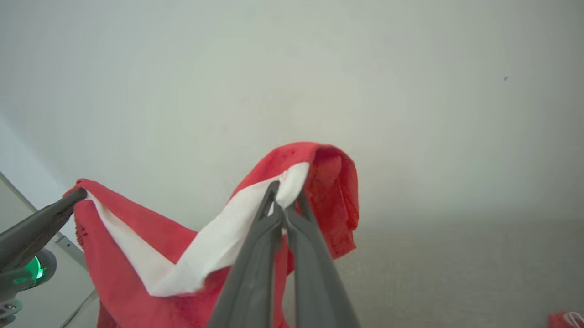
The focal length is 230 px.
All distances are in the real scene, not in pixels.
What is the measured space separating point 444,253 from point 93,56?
80.8cm

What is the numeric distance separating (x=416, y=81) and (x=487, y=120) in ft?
0.46

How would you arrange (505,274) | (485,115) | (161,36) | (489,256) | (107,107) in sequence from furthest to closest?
(107,107)
(161,36)
(485,115)
(489,256)
(505,274)

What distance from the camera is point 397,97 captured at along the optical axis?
0.40 meters

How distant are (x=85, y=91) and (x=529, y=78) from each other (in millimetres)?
916

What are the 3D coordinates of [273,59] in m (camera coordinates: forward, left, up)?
(0.409, 0.031, 0.190)

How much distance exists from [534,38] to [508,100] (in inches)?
3.89

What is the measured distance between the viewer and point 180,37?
0.42 metres

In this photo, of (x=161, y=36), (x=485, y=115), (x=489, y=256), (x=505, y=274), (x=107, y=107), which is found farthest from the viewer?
(x=107, y=107)

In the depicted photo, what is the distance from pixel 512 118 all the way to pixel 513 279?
26.4cm

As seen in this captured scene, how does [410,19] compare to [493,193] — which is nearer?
[410,19]

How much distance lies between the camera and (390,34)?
0.37 meters

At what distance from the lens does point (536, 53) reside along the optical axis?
0.33 metres

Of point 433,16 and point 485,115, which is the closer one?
point 433,16

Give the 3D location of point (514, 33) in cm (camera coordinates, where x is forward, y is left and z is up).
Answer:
(32.7, -35.1, 20.3)

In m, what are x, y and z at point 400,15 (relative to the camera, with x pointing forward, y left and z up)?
(0.356, -0.179, 0.242)

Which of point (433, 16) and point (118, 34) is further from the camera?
point (118, 34)

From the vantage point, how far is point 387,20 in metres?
0.36

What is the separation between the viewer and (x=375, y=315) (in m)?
0.31

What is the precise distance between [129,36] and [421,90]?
58.1 cm

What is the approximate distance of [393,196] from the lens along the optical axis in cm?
45.2

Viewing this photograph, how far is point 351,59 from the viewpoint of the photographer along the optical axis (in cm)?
39.9

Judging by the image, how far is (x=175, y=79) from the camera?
0.46 metres
